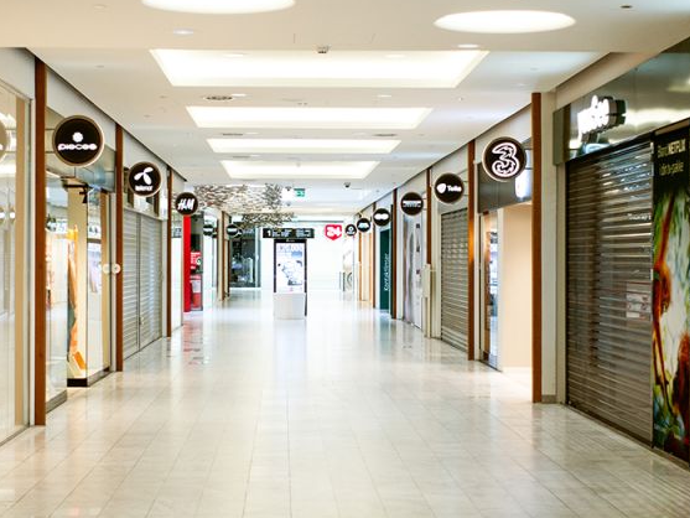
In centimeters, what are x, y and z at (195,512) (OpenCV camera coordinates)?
(-93, 158, 739)

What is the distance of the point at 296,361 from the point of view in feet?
59.3

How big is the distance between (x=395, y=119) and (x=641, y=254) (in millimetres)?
5932

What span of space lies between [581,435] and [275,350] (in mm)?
10009

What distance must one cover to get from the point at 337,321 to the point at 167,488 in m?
21.7

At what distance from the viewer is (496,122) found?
52.6ft

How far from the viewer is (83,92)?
1303 cm

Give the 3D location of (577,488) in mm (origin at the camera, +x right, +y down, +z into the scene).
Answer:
(1611, 1589, 8234)

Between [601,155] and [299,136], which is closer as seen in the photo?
[601,155]

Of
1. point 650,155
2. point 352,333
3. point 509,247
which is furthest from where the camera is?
point 352,333

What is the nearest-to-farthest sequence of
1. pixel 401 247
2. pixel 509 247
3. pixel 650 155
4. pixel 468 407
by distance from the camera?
pixel 650 155 < pixel 468 407 < pixel 509 247 < pixel 401 247

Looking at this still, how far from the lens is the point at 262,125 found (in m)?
16.5

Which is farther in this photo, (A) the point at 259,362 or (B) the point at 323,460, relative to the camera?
(A) the point at 259,362

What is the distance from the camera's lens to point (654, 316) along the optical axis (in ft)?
32.1

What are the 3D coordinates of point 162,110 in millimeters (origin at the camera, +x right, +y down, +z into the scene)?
(-2250, -1829, 14627)

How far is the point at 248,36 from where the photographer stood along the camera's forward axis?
362 inches

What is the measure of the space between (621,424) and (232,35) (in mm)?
5059

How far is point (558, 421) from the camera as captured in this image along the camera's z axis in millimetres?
11701

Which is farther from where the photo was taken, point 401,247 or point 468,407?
point 401,247

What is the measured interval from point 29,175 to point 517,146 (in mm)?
5997

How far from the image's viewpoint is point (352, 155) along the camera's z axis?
21.5 meters

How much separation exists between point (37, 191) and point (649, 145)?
5.63m

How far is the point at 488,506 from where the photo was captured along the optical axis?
300 inches
